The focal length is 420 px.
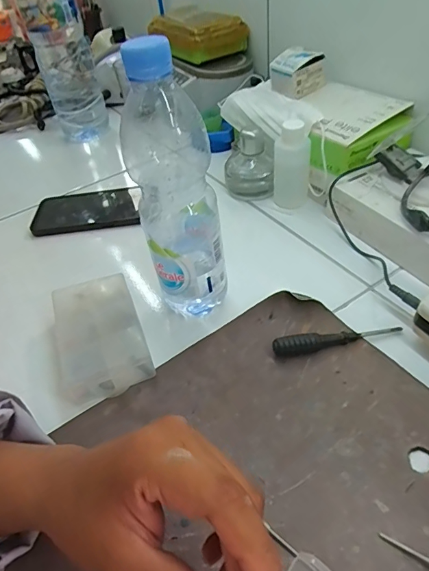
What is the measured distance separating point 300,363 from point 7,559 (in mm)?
250

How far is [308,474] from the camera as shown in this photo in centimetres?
29.6

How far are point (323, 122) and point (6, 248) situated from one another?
0.433m

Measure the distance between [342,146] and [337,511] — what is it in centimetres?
37.1

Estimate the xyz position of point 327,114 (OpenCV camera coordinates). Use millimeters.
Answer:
(139, -211, 511)

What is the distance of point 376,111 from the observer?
0.490 metres

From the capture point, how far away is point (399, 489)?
0.930ft

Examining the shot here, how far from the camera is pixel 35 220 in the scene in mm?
555

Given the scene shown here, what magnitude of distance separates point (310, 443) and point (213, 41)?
2.025ft

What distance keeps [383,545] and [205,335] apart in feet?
0.698

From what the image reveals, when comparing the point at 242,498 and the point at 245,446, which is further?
the point at 245,446

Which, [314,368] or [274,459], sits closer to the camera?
[274,459]

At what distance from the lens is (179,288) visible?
37.8cm

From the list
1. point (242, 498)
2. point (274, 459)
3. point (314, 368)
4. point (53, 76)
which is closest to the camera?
point (242, 498)

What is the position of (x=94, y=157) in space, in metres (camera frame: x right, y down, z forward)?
(-0.222, -0.236, 0.766)

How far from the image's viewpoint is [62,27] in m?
0.603

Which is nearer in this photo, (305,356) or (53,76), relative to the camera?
(305,356)

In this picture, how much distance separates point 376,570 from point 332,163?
15.77 inches

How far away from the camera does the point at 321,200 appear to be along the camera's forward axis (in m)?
0.525

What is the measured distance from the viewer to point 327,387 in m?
0.346

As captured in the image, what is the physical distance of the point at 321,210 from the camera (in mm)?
521

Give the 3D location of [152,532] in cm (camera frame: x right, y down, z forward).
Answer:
(-2.8, 11.2, 18.8)

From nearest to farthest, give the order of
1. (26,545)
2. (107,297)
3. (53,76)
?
1. (26,545)
2. (107,297)
3. (53,76)
